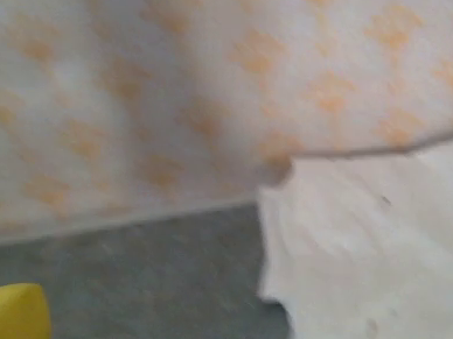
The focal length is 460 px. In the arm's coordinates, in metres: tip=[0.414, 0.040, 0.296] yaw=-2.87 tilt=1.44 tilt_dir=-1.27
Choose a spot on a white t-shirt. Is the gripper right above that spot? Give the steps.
White t-shirt: pixel (434, 254)
Where the gripper would land: below the image
Error right in the image ≈ 0.103 m
Error up in the image ≈ 0.216 m
Image right, in the arm's axes = (cos(yaw), sin(yaw)) = (cos(-2.87), sin(-2.87)) = (-0.963, -0.268)
Image up, in the arm's axes = (-sin(yaw), cos(yaw)) = (0.268, -0.963)
Move = error right * image right + error up * image up = 0.103 * (-0.963, -0.268) + 0.216 * (0.268, -0.963) = (-0.041, -0.236) m
New position = tip + move = (0.414, 0.040) + (-0.041, -0.236) = (0.373, -0.196) m
Length of the move = sqrt((-0.041)^2 + (-0.236)^2) = 0.240 m
Lined up (within 0.02 m)? 0.240 >= 0.02, so no
